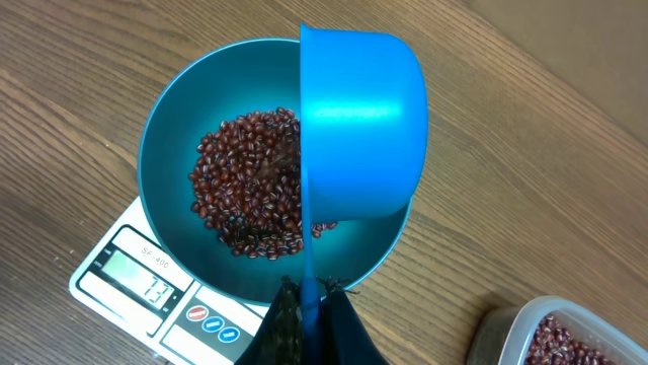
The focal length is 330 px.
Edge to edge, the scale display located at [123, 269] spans 18 millimetres.
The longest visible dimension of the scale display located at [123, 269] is 51 millimetres.
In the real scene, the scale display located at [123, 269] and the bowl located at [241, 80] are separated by 164 millimetres, point to point.
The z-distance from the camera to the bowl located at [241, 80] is 235 millimetres.
